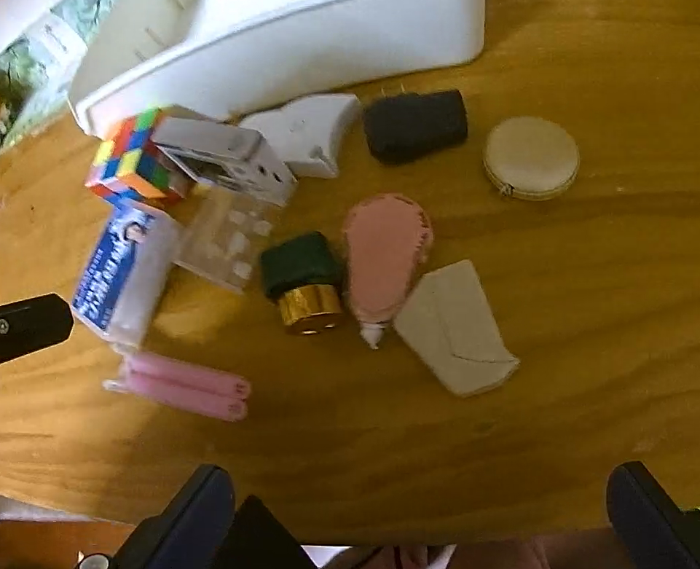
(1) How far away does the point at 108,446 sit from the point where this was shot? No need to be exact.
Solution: ~24 cm
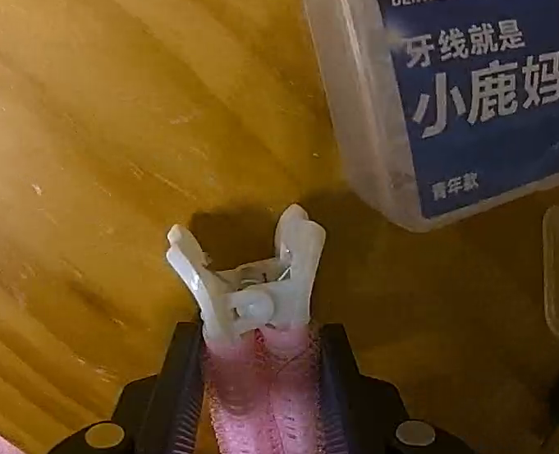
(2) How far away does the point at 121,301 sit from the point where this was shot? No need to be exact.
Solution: ~12 cm
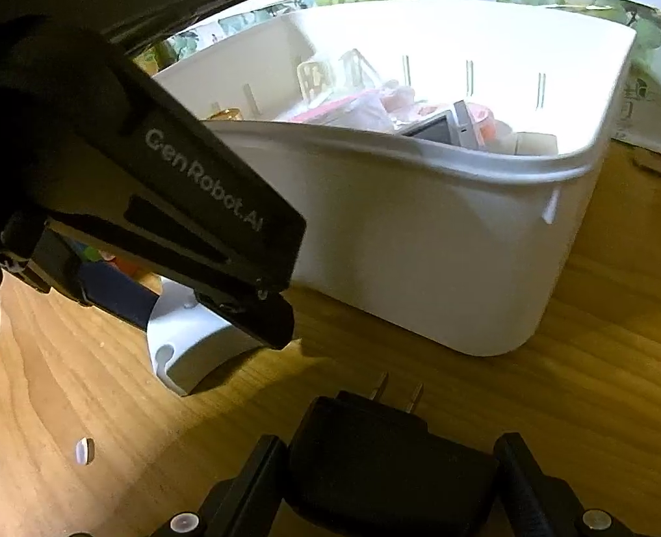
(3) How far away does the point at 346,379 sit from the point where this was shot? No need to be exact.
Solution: ~14 cm
